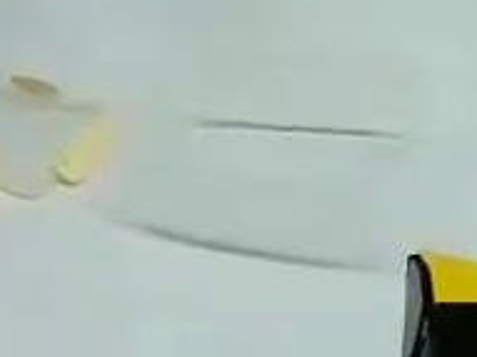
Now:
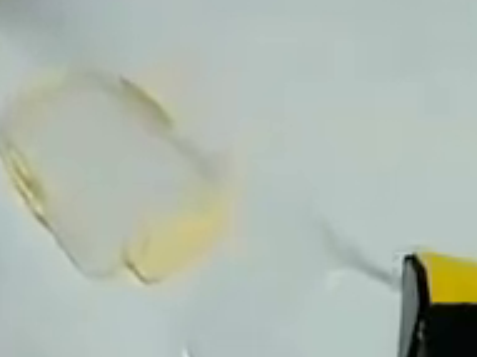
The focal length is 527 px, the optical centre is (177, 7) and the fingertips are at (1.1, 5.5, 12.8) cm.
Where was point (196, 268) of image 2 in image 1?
[106, 165]
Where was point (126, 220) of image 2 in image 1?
[47, 158]
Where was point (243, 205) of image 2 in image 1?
[125, 122]
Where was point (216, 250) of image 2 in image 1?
[115, 151]
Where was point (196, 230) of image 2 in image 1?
[98, 146]
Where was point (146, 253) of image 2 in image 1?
[69, 168]
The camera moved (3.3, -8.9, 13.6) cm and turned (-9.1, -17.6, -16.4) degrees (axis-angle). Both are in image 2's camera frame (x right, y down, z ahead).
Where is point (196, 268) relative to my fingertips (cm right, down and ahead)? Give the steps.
In image 1: (106, 165)
Lens distortion: too large to triangulate
Depth by eye ≈ 26.2 cm
Right of the camera ≈ 1.0 cm
Down from the camera ≈ 14.2 cm
Offset = (right, down, depth) − fingertips = (1.0, 14.2, 26.2) − (1.1, 5.5, 12.8) = (-0.1, 8.7, 13.4) cm
If I closed now, would that point be between the fingertips? no
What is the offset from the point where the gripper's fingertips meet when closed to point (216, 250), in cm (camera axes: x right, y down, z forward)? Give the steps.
In image 1: (115, 151)
Lens distortion: too large to triangulate
Depth by eye ≈ 27.0 cm
Right of the camera ≈ 2.1 cm
Down from the camera ≈ 13.6 cm
Offset = (right, down, depth) − fingertips = (2.1, 13.6, 27.0) − (1.1, 5.5, 12.8) = (1.0, 8.1, 14.2) cm
If I closed now, would that point be between the fingertips? no
